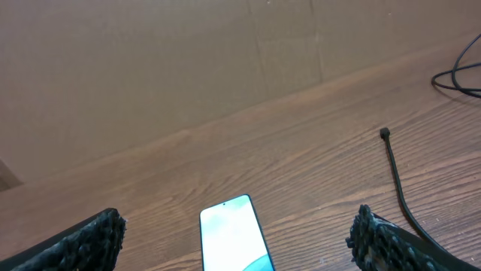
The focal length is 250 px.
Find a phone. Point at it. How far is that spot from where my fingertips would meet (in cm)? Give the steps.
Where the fingertips would meet: pixel (238, 222), depth ≈ 9.5 cm
Phone: pixel (234, 245), depth ≈ 28.1 cm
Forward = object depth - fingertip depth = 28.1 - 9.5 = 18.6 cm
Right of the fingertips ≈ -0.6 cm
Down from the fingertips ≈ 9.3 cm
Straight-line distance = sqrt(forward^2 + right^2 + down^2) = sqrt(18.6^2 + (-0.6)^2 + 9.3^2) = 20.8 cm
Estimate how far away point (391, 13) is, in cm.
59.9
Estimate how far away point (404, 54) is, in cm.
64.6
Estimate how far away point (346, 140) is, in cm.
40.2
